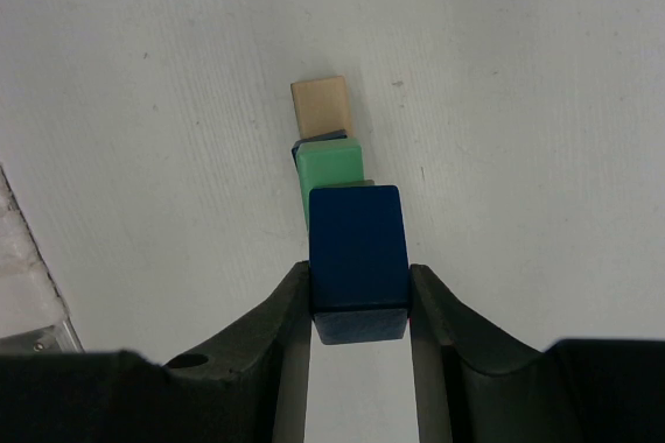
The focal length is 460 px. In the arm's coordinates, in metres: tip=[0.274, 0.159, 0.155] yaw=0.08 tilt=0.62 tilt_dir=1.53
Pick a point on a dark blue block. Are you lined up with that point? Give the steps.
Dark blue block: pixel (358, 264)
Spot straight below the gripper: (365, 261)
Error right in the image ≈ -0.003 m
Error up in the image ≈ 0.004 m
Image right, in the arm's axes = (cos(yaw), sin(yaw)) = (cos(0.08), sin(0.08)) = (0.997, 0.080)
Image up, in the arm's axes = (-sin(yaw), cos(yaw)) = (-0.080, 0.997)
Move = error right × image right + error up × image up = -0.003 × (0.997, 0.080) + 0.004 × (-0.080, 0.997) = (-0.003, 0.004) m
New position = tip + move = (0.274, 0.159) + (-0.003, 0.004) = (0.271, 0.163) m
Length of the move = √((-0.003)² + 0.004²) = 0.005 m
Lined up (within 0.02 m)? 0.005 < 0.02, so yes
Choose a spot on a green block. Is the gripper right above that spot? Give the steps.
Green block: pixel (326, 163)
Spot straight below the gripper: (365, 261)
Error right in the image ≈ -0.012 m
Error up in the image ≈ 0.021 m
Image right, in the arm's axes = (cos(yaw), sin(yaw)) = (cos(0.08), sin(0.08)) = (0.997, 0.080)
Image up, in the arm's axes = (-sin(yaw), cos(yaw)) = (-0.080, 0.997)
Move = error right × image right + error up × image up = -0.012 × (0.997, 0.080) + 0.021 × (-0.080, 0.997) = (-0.014, 0.020) m
New position = tip + move = (0.274, 0.159) + (-0.014, 0.020) = (0.260, 0.179) m
Length of the move = √((-0.014)² + 0.020²) = 0.024 m
Lined up (within 0.02 m)? 0.024 ≥ 0.02, so no
